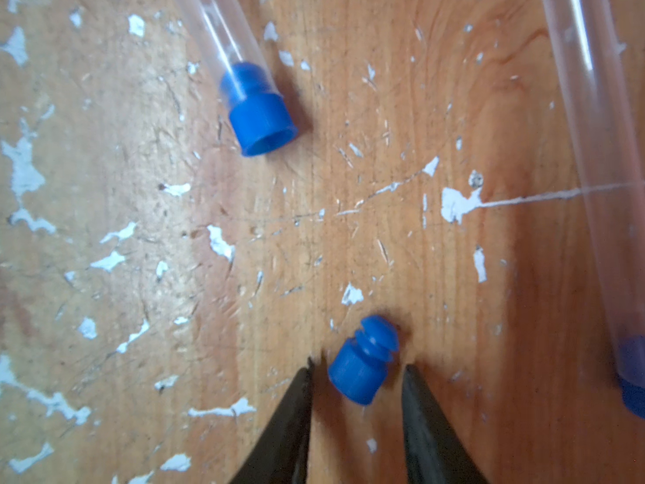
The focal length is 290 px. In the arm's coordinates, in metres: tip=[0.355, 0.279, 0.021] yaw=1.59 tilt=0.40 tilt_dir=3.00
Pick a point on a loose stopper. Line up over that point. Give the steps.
Loose stopper: pixel (362, 363)
Spot straight below the gripper: (360, 382)
Error right in the picture ≈ 0.000 m
Error up in the picture ≈ 0.011 m
Picture right, in the arm's axes = (cos(yaw), sin(yaw)) = (cos(1.59), sin(1.59)) = (-0.019, 1.000)
Picture up, in the arm's axes = (-sin(yaw), cos(yaw)) = (-1.000, -0.019)
Move = error right × picture right + error up × picture up = 0.000 × (-0.019, 1.000) + 0.011 × (-1.000, -0.019) = (-0.011, 0.000) m
Goal = tip + move = (0.355, 0.279) + (-0.011, 0.000) = (0.344, 0.279) m
Distance to move = √((-0.011)² + 0.000²) = 0.011 m
Lined up before moving (within 0.02 m)? 0.011 < 0.02, so yes
